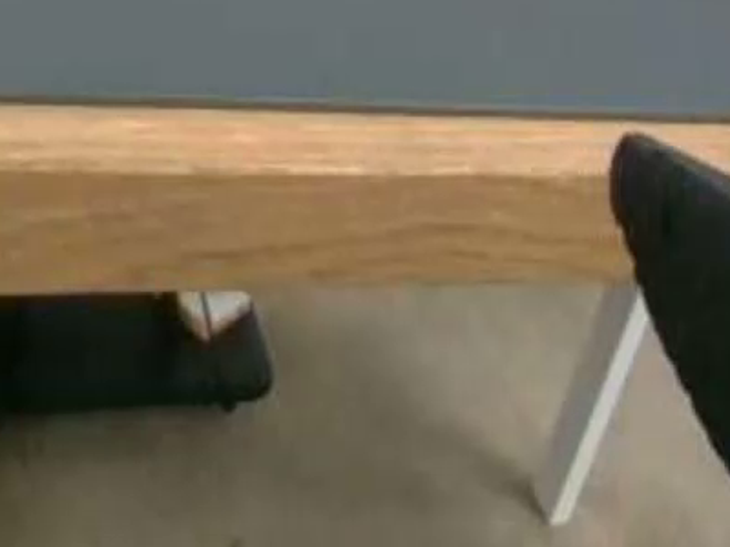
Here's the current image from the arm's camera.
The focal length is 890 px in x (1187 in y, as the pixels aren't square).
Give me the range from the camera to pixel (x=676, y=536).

1.34 m

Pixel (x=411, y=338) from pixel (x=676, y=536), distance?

0.42 m

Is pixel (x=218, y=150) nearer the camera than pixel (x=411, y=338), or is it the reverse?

pixel (x=218, y=150)

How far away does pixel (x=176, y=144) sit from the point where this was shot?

0.18 m

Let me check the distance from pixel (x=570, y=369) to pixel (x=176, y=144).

1.41 m

